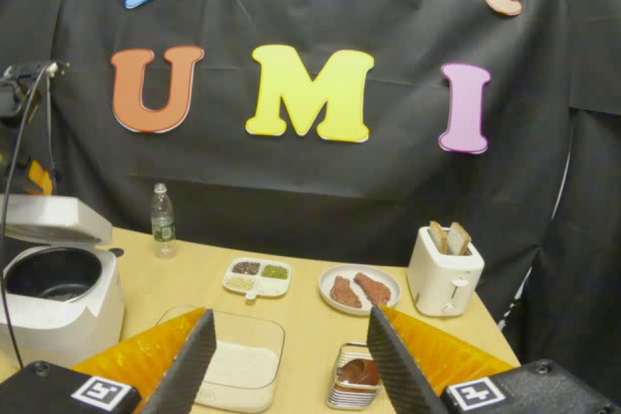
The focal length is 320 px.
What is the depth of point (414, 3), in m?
0.768
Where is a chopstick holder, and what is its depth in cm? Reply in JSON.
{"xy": [359, 377], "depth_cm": 37.5}
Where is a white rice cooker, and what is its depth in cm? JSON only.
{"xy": [50, 317], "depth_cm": 29.4}
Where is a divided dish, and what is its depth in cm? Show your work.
Location: (257, 277)
Edges: (225, 273), (289, 285)
Apparent size = sqrt((289 - 225)^2 + (285 - 273)^2) = 65 px
True size: about 16.3 cm
Depth = focal length * true size / apparent size = 320 * 16.3 / 65 = 80.2 cm
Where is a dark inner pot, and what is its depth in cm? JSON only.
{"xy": [55, 273], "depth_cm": 50.6}
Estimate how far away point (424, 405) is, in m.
0.067
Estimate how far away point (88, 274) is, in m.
0.519
